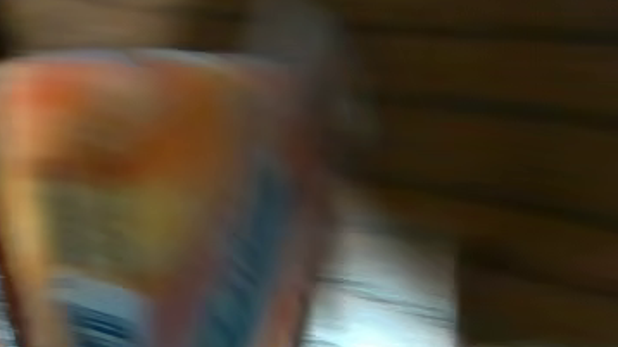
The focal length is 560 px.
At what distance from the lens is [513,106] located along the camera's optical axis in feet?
0.33

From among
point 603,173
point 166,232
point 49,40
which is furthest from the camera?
point 49,40

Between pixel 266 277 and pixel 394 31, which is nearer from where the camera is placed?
pixel 266 277

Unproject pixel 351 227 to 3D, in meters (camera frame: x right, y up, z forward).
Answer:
(0.008, -0.010, 0.109)

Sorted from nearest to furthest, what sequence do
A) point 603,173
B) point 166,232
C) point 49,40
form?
1. point 166,232
2. point 603,173
3. point 49,40

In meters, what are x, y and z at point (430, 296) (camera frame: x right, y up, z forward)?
(0.022, -0.023, 0.108)

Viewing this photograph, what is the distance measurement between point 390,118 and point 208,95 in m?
0.04

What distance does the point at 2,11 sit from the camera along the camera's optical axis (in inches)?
4.72

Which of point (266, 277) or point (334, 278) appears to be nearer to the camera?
point (266, 277)

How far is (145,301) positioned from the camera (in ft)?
0.22

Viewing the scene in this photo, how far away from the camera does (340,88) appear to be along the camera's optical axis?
0.11m

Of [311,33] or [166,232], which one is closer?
[166,232]

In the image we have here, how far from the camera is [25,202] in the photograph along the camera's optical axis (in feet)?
0.22

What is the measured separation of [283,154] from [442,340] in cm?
4.8

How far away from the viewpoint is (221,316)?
0.07 m

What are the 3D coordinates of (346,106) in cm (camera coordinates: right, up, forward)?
(0.6, 1.2, 10.6)

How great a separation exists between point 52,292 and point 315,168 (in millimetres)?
57

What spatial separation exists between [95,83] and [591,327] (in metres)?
0.09

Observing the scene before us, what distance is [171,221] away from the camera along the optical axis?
69 millimetres

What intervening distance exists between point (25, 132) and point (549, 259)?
3.42 inches

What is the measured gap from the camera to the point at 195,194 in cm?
7.1

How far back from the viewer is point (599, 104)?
0.317ft
